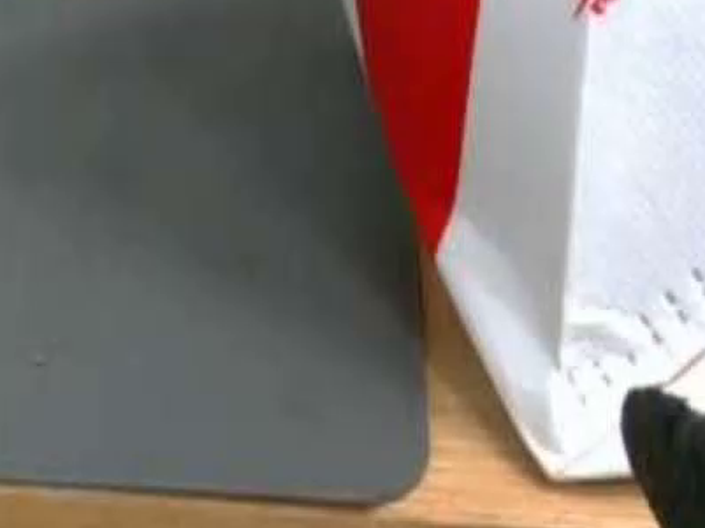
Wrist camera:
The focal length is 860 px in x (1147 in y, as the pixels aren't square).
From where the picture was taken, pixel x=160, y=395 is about 9.1 inches away.
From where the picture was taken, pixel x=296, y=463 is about 8.4 inches away.
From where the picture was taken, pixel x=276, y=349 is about 9.8 inches away.
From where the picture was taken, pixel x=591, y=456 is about 8.2 inches away.
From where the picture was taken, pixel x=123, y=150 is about 13.6 inches away.
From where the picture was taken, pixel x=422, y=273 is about 11.1 inches away.
